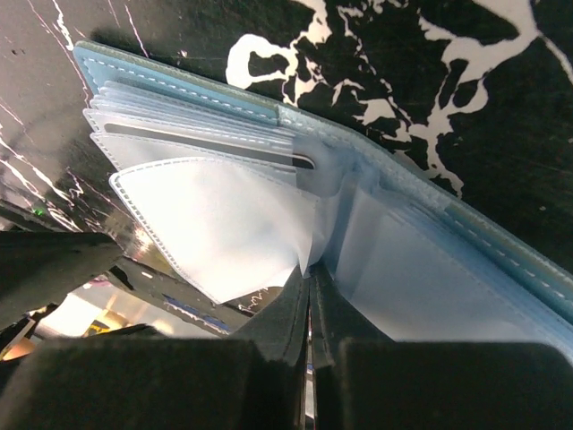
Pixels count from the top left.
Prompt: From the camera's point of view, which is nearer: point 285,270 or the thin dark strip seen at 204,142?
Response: thin dark strip seen at 204,142

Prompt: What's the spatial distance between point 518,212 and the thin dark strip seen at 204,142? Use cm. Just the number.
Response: 7.5

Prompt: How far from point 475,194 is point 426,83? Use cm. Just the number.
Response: 3.0

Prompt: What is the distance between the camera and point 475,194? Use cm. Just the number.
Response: 8.3

